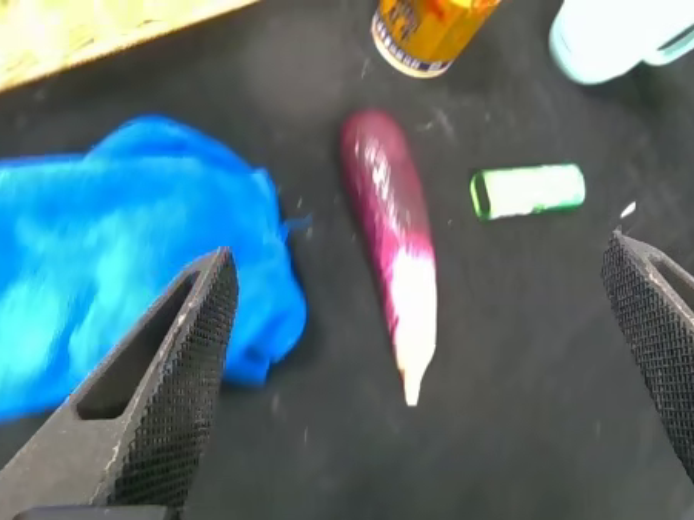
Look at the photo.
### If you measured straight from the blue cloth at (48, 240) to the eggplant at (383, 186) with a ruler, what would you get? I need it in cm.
16.3 centimetres.

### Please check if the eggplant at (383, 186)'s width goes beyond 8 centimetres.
No.

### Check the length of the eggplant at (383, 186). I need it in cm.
15.0 centimetres.

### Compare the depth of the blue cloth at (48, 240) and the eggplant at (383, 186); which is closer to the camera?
The blue cloth.

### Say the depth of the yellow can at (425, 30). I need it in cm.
31.5 centimetres.

